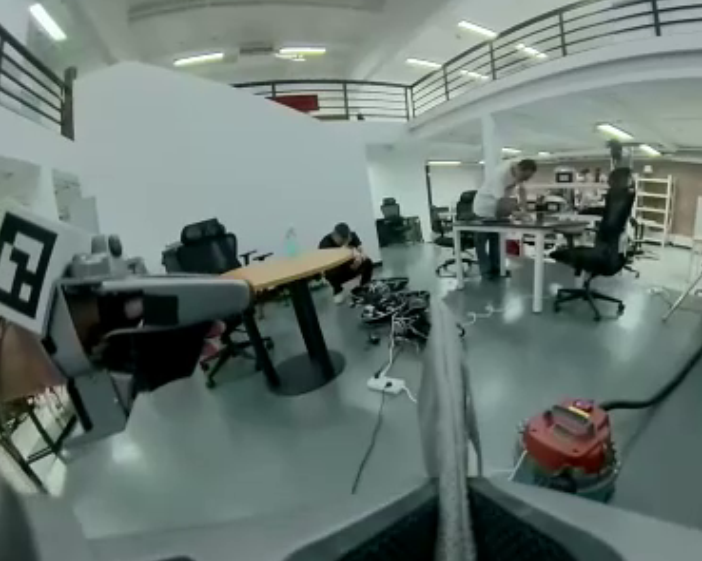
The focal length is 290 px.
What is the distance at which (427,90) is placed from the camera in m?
6.094

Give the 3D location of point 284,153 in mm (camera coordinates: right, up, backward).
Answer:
(-986, 1771, -4180)

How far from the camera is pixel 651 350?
3.738 ft

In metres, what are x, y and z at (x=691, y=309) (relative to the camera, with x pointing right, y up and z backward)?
(3.077, -0.097, -1.420)

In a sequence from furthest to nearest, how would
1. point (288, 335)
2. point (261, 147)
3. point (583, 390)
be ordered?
point (261, 147) → point (288, 335) → point (583, 390)

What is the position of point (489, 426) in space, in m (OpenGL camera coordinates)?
(0.604, -0.672, -1.085)

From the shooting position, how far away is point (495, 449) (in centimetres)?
95.0

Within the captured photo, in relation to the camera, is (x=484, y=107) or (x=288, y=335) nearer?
(x=288, y=335)

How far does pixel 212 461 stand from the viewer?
54.31 inches

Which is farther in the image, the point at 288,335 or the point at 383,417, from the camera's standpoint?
the point at 288,335

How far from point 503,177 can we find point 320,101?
15.940ft

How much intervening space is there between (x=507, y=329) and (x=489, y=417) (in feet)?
3.295

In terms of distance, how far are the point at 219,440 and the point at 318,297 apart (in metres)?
2.454

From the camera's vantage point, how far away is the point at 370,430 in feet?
4.285

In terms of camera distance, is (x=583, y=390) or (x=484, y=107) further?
(x=484, y=107)

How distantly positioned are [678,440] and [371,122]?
6.875 meters

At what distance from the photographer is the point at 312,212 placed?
173.51 inches

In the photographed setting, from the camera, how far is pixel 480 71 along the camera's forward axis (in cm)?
453.3

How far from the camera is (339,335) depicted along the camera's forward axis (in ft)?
8.284

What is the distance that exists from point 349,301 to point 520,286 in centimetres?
199.5

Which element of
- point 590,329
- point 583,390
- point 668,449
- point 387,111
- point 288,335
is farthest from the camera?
point 387,111

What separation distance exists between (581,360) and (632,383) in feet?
1.192

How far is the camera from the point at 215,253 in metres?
2.539
